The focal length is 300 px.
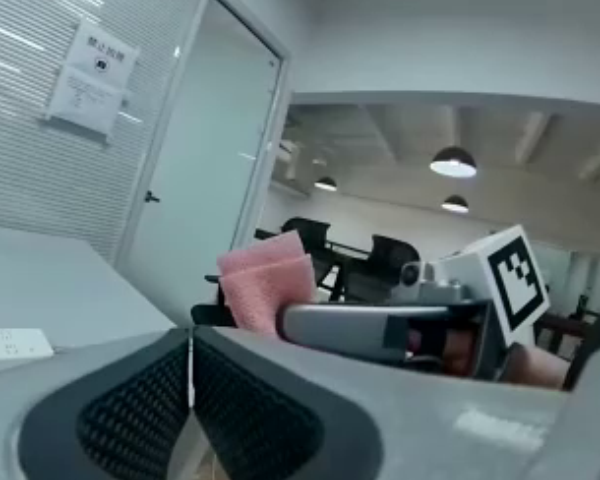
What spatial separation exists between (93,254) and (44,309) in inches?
21.41

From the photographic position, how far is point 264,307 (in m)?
0.190

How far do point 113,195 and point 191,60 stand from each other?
38.33 inches

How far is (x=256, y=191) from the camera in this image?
2216 millimetres

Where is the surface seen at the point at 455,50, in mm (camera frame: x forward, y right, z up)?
(1830, 1162, 1222)

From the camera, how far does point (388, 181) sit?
5.070 meters

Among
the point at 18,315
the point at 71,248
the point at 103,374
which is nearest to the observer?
the point at 103,374

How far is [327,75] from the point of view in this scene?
2.195 meters

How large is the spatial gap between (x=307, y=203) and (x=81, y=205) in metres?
4.538

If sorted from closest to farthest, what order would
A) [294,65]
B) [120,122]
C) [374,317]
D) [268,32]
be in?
[374,317]
[120,122]
[268,32]
[294,65]

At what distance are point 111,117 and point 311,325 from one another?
1.392 metres

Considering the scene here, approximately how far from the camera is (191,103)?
158.0 cm

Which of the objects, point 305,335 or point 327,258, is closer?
point 305,335

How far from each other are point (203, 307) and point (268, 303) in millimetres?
1723

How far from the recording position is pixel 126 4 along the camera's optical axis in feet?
3.177

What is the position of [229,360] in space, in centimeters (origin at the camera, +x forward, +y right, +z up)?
(8.9, -2.0, -3.7)

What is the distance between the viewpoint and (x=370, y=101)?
2162 millimetres

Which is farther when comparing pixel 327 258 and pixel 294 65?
pixel 294 65

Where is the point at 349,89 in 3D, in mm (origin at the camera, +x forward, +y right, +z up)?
(2113, 417, 1093)

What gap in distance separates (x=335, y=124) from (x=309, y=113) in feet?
1.550

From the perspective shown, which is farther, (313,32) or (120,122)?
(313,32)

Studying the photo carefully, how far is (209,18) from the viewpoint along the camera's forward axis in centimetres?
150.8

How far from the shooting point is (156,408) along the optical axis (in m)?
0.081
